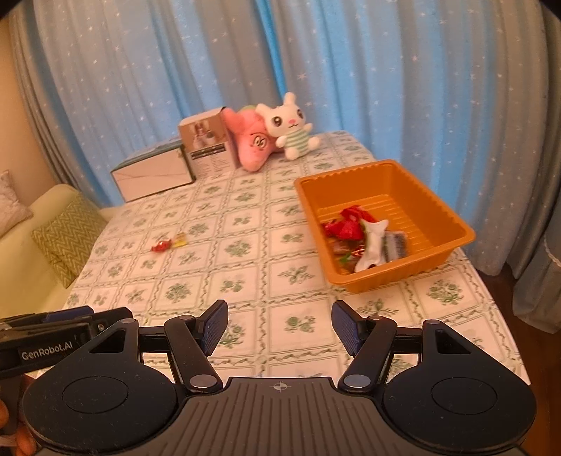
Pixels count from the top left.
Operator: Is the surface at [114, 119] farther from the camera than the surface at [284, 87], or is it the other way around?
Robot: surface at [114, 119]
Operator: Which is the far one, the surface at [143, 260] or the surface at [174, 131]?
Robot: surface at [174, 131]
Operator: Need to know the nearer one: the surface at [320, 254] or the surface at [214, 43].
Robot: surface at [320, 254]
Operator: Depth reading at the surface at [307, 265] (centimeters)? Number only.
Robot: 40.9
